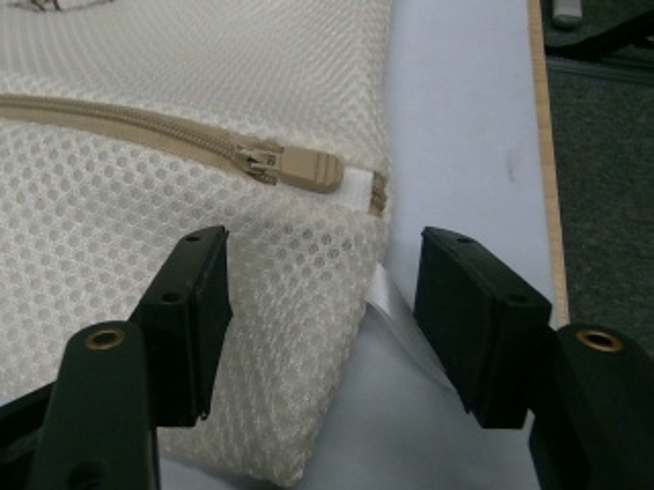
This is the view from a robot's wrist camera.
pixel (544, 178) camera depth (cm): 14.9
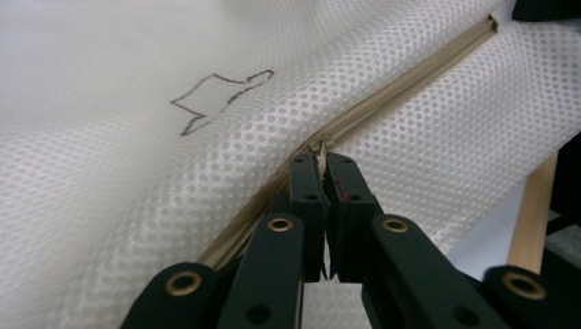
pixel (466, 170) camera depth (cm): 12.5
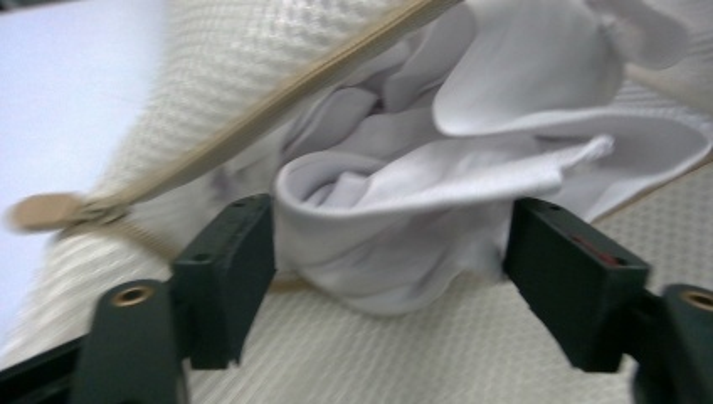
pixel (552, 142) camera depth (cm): 9.6
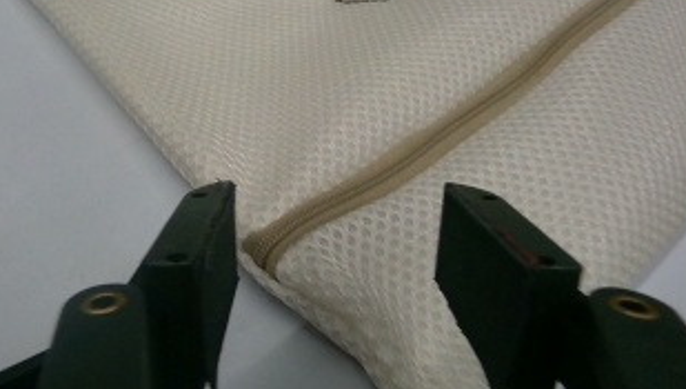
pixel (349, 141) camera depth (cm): 16.5
